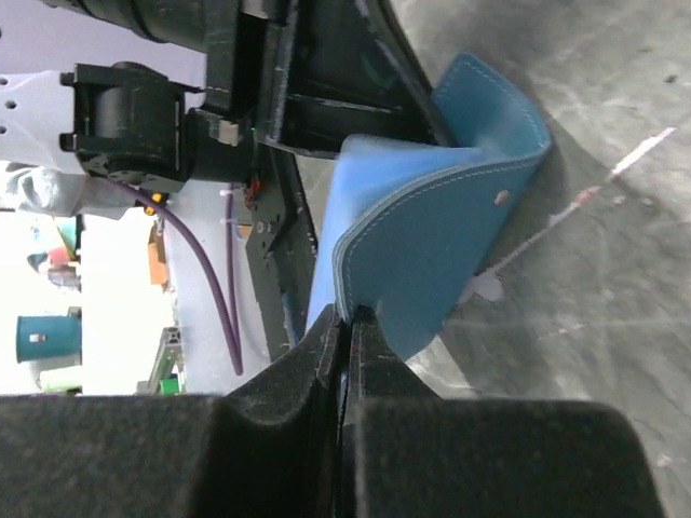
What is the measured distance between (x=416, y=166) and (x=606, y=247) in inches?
2.72

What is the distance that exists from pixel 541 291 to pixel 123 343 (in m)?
2.663

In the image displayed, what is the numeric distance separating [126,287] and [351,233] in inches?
105.77

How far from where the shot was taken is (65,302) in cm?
265.3

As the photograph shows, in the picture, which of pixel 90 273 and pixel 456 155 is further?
pixel 90 273

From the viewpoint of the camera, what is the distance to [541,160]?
6.79 inches

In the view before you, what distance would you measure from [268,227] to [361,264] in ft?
0.915

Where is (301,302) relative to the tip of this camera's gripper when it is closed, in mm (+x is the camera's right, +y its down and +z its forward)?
(-36, 16, 221)

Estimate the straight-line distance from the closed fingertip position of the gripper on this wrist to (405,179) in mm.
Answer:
47

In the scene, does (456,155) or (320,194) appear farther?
(320,194)

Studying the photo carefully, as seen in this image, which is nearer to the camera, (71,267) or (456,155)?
(456,155)

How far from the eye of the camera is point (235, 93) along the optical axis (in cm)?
17.1

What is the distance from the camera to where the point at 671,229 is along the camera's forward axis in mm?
134

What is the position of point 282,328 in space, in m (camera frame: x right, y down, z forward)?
(-0.052, 0.057, 0.389)

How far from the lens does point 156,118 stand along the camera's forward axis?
0.361 m

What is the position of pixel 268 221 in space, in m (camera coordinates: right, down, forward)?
(-0.066, -0.032, 0.406)

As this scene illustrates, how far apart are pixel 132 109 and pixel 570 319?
332 mm

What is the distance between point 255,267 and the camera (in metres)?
0.448

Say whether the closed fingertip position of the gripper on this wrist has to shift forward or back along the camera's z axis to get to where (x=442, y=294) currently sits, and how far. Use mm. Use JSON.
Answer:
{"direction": "forward", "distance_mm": 42}

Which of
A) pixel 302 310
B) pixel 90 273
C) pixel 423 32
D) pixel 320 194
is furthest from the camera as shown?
pixel 90 273

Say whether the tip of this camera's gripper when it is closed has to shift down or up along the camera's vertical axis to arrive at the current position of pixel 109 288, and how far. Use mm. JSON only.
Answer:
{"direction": "down", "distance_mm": 138}

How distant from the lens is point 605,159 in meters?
0.153

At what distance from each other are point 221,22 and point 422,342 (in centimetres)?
15.0

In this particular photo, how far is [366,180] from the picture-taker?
0.152 metres

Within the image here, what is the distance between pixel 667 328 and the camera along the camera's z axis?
13.5cm

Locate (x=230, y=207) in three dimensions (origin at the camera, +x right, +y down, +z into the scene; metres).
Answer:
(-0.126, -0.057, 0.523)

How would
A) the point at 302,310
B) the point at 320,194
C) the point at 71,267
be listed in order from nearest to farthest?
the point at 320,194 → the point at 302,310 → the point at 71,267
